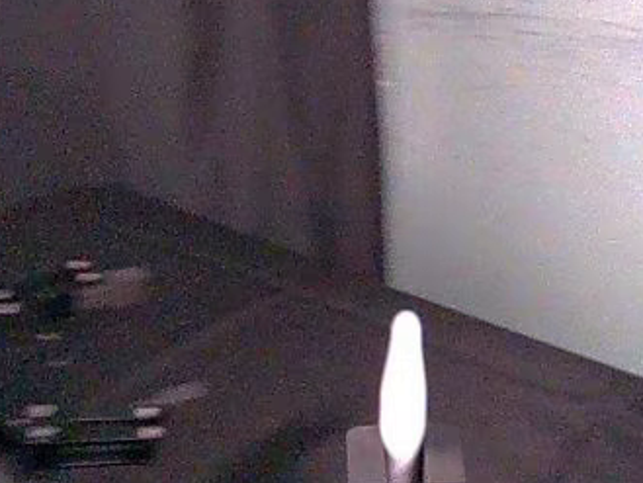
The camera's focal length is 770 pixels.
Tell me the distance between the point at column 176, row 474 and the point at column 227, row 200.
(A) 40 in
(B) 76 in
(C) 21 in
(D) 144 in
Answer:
C
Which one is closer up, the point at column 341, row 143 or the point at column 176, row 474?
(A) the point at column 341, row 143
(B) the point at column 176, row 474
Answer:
B
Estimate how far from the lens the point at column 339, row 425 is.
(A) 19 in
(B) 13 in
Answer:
A
